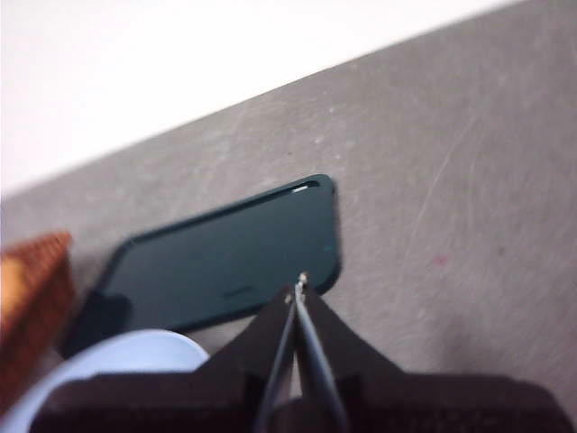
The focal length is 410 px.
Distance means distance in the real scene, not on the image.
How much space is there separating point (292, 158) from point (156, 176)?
0.25 metres

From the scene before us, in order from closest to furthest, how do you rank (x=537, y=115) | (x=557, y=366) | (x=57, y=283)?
(x=557, y=366), (x=537, y=115), (x=57, y=283)

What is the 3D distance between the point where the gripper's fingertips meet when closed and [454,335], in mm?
147

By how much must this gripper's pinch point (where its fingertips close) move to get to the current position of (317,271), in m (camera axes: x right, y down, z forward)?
(0.016, 0.013, 0.185)

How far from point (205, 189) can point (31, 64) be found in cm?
50.8

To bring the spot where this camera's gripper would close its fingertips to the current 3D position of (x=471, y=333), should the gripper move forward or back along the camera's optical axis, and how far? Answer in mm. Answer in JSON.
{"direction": "forward", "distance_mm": 107}

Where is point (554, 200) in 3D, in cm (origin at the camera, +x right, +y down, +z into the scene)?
(17.8, -1.0, 28.1)

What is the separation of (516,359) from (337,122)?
1.232 feet

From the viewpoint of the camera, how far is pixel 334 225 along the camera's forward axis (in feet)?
1.13

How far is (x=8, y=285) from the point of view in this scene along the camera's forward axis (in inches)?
14.77

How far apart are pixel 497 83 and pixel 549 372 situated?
33.7cm

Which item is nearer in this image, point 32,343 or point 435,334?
point 435,334

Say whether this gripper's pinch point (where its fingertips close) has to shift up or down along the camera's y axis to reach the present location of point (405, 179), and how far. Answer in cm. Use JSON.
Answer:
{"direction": "up", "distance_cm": 6.2}

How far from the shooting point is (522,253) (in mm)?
258

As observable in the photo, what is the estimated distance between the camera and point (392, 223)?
329 millimetres

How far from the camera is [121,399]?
5.3 centimetres

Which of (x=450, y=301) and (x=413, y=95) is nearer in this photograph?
(x=450, y=301)

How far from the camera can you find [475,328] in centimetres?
23.1

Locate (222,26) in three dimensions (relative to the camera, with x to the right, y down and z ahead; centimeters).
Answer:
(-12.6, -32.3, 69.8)

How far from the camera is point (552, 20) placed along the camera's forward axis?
511 millimetres

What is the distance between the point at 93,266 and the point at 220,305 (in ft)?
0.76

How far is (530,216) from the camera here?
278mm

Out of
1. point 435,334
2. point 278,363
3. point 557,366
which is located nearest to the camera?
point 278,363

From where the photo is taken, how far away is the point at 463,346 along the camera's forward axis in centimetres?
22.6

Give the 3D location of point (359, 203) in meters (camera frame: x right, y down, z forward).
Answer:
(0.058, -0.011, 0.367)

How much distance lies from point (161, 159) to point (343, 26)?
0.38 meters

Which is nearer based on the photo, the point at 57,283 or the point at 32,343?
the point at 32,343
